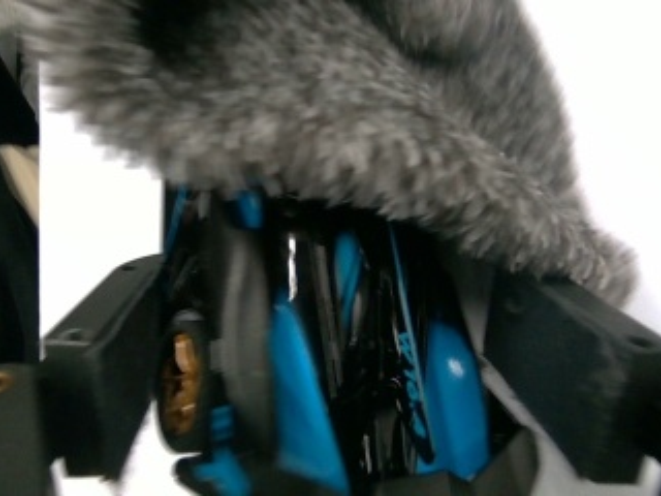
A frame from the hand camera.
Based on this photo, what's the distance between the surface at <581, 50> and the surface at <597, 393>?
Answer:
126 millimetres
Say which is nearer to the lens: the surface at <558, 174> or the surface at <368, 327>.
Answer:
the surface at <368, 327>
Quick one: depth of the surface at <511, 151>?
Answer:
140 millimetres
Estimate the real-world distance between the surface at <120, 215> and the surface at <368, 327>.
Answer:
102 millimetres
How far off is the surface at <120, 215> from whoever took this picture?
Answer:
146 millimetres
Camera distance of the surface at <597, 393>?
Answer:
74 millimetres
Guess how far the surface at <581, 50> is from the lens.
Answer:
155 millimetres
